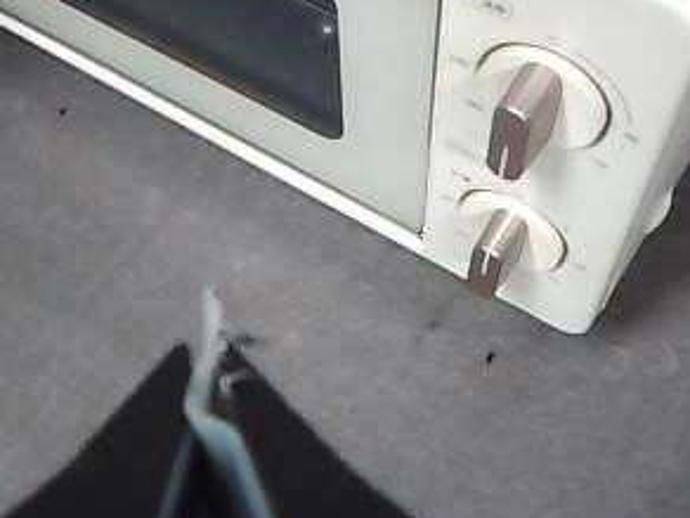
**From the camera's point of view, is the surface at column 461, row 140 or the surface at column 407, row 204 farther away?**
the surface at column 407, row 204

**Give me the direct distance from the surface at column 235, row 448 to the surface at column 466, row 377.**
~314 millimeters

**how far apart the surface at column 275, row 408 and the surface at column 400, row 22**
~204 millimeters

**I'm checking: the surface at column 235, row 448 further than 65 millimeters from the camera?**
yes

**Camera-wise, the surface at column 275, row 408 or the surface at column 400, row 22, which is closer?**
the surface at column 275, row 408

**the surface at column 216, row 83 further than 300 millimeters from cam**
yes

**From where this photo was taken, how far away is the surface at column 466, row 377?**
~414 millimeters

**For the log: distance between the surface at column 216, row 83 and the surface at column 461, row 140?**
~110 millimeters

